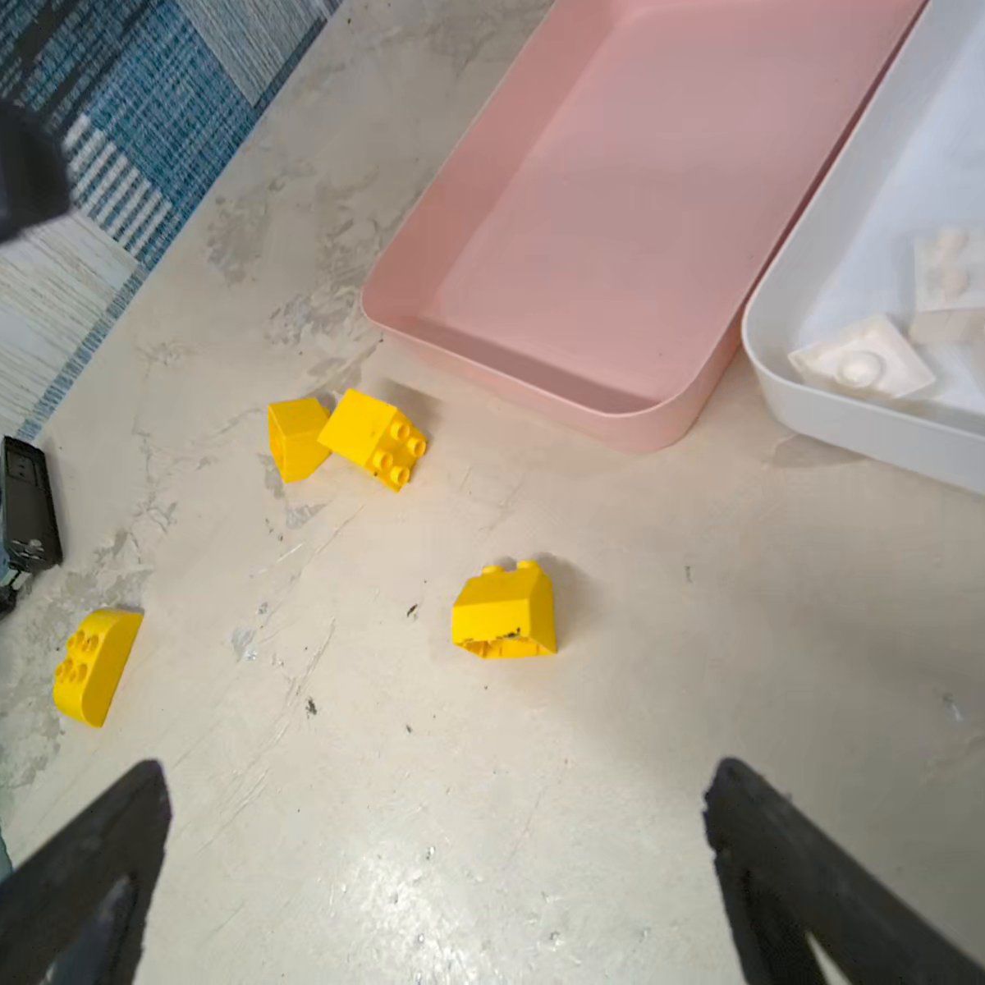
Q: Which lies at a smaller distance from the gripper's fingertips, the small white square brick at x=979, y=268 or the yellow brick at x=372, y=436?
A: yellow brick
Q: As pictured, is the shallow pink plastic tray at x=569, y=268 to the right or the left of the gripper fingers?
A: right
Q: For the small white square brick at x=979, y=268 to reach the shallow pink plastic tray at x=569, y=268, which depth direction relative to the camera is needed: farther or closer?
A: farther
